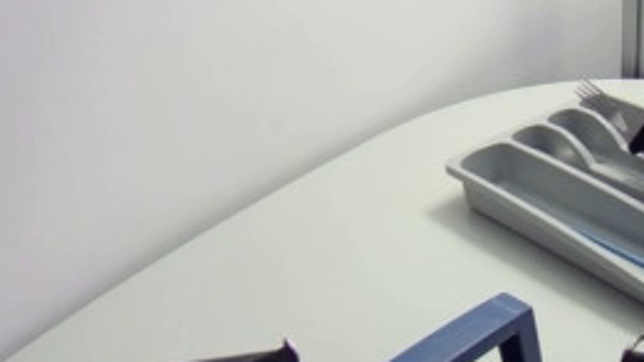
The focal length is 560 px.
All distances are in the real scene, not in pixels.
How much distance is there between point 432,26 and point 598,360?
623 mm

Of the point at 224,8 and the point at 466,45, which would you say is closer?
the point at 224,8

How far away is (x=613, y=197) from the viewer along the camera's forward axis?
51.0 centimetres

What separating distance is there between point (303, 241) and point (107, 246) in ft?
0.853

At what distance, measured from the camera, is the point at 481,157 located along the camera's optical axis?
0.637 metres

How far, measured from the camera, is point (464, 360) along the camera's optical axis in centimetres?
19.3

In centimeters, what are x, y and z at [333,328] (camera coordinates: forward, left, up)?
(52.6, -0.8, -14.0)

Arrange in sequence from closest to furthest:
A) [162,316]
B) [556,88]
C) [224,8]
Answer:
[162,316]
[224,8]
[556,88]

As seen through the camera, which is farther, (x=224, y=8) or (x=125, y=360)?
(x=224, y=8)

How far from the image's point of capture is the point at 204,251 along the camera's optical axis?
2.288 ft

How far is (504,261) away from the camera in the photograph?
0.541 m

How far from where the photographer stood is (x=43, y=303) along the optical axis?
2.138 ft

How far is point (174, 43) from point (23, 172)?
23.7 centimetres

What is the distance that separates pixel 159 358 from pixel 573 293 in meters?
0.419

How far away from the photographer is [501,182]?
0.647 metres

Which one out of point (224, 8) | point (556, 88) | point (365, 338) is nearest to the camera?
point (365, 338)

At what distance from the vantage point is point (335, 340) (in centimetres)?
50.9

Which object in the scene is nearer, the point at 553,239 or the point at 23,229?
the point at 553,239

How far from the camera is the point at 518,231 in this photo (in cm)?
56.1

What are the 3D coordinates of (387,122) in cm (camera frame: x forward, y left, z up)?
(89.1, -10.3, 9.3)

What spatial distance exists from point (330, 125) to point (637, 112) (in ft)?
1.435

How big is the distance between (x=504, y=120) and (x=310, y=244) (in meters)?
0.368

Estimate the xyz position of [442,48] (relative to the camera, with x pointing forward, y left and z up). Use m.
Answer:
(0.904, -0.193, 0.223)
